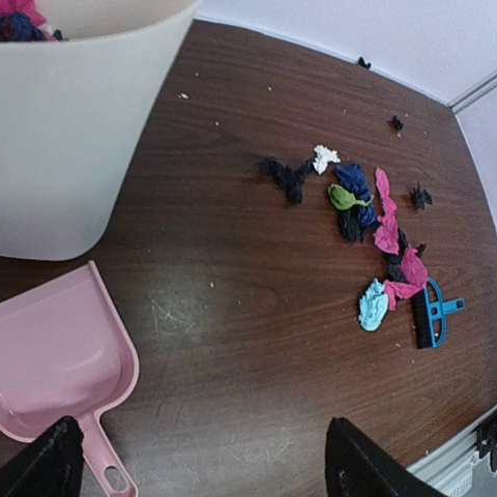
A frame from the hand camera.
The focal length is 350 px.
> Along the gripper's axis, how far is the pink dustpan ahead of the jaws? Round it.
16 centimeters
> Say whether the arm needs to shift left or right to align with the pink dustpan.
Left
